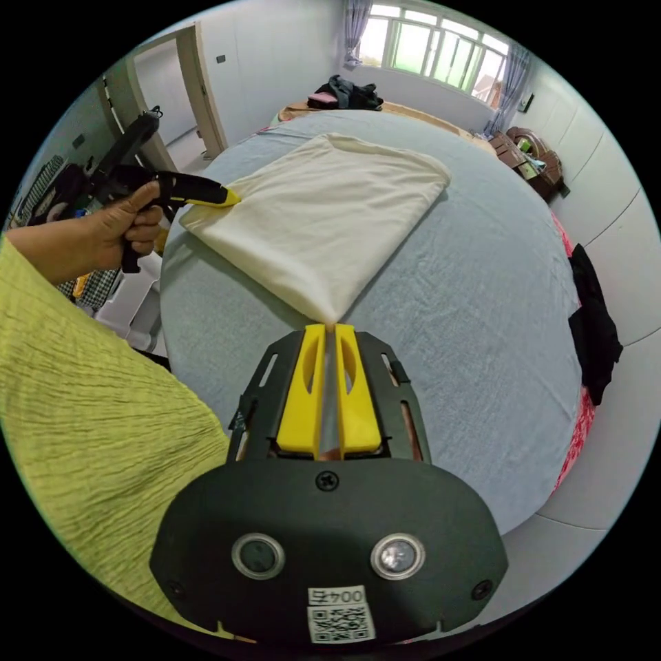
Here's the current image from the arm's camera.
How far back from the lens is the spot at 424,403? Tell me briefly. Looks like 25.8 centimeters.
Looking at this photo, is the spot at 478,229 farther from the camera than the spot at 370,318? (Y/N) Y.
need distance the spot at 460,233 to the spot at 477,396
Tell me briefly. I get 36.0 centimeters.
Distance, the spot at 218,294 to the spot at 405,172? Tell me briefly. About 52.8 centimeters apart.
